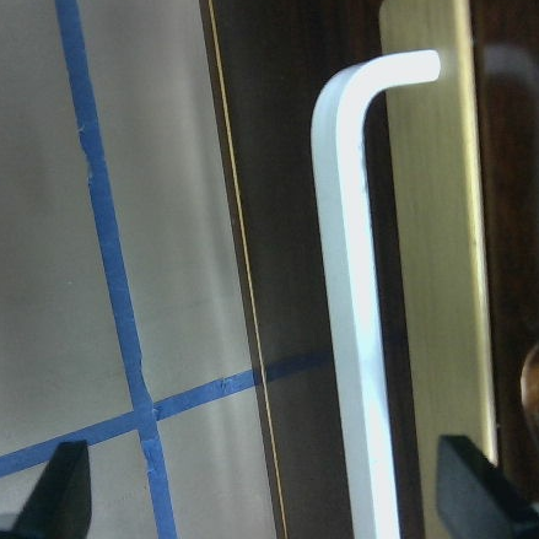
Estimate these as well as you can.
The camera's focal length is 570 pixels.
Prompt: How far should the hand move laterally to line up with the white bent handle (inches)?
Response: right: 0.8

Prompt: In the image seen by the wrist camera, must the arm shift upward or downward to aim at the white bent handle?
Response: up

